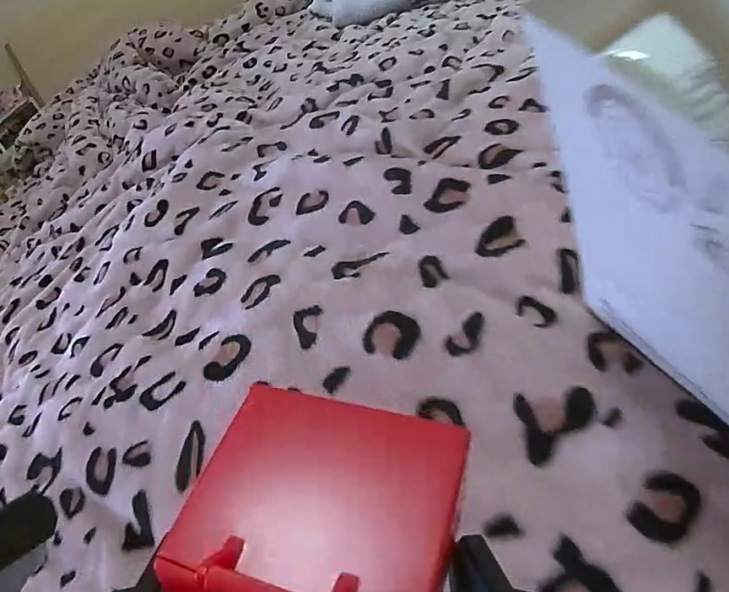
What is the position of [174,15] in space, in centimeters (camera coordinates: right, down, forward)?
(-59.9, -98.2, 148.6)

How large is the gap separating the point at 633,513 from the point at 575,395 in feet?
0.208

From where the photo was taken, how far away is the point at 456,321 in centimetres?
27.3

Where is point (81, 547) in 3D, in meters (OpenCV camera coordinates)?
(-0.180, 0.153, 0.263)

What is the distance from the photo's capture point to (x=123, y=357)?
1.235 feet

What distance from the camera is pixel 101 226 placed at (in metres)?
0.609

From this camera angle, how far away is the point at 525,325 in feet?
0.854

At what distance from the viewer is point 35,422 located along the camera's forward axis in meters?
0.369

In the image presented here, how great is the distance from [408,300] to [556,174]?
0.466ft

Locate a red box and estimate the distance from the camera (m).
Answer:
[324,564], 0.077 m

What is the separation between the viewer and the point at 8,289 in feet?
2.072

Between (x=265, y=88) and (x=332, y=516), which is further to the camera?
(x=265, y=88)

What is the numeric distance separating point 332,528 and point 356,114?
0.491m

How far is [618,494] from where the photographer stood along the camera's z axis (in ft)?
0.610

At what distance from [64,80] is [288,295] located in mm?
1769

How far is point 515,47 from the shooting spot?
55.5 cm

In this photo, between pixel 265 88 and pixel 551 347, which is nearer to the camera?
pixel 551 347

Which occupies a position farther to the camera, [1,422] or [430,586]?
[1,422]
